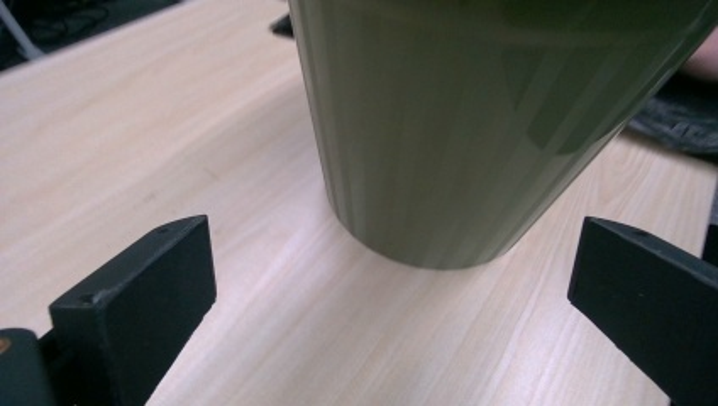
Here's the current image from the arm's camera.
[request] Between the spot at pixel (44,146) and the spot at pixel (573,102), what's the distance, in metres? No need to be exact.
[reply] 0.39 m.
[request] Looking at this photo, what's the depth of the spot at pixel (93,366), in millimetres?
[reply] 54 mm.
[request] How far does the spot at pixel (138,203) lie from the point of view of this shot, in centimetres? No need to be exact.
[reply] 27 cm.
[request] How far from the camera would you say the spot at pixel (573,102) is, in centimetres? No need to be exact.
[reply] 13 cm.
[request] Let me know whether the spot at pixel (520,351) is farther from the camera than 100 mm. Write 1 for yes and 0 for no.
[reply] 1
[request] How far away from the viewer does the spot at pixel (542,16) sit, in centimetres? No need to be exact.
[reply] 10 cm.
